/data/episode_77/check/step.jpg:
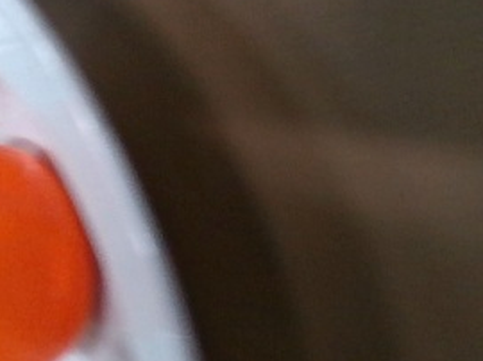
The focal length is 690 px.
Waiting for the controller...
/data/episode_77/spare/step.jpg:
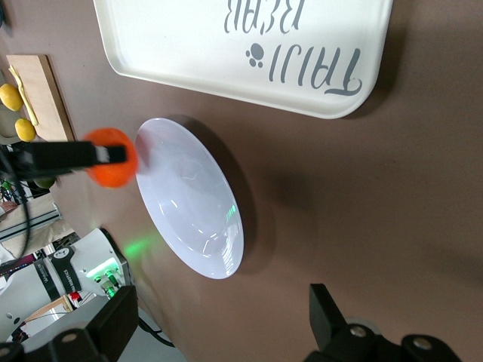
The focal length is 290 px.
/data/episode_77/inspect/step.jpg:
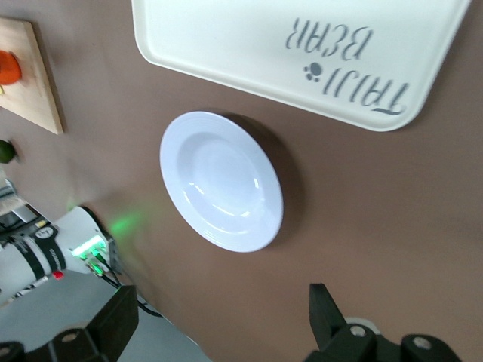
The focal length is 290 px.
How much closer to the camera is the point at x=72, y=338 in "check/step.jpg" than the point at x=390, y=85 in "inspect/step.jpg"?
81 millimeters.

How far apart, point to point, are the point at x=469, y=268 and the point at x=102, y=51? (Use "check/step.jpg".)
106 millimeters.

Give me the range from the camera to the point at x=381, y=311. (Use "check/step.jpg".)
130 millimeters.

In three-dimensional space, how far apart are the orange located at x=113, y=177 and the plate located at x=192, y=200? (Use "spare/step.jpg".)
107 millimeters.

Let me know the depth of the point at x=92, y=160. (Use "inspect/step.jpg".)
684 millimeters.

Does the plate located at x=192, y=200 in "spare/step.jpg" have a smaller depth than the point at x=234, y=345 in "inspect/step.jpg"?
Yes.

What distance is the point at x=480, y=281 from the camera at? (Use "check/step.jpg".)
113 millimeters.

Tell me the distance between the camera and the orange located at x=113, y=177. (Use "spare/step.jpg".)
383 millimeters.

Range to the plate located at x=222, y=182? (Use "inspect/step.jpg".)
444 millimeters.

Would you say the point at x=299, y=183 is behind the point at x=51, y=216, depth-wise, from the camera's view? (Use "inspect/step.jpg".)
No.

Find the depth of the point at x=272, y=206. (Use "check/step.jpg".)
144 millimeters.

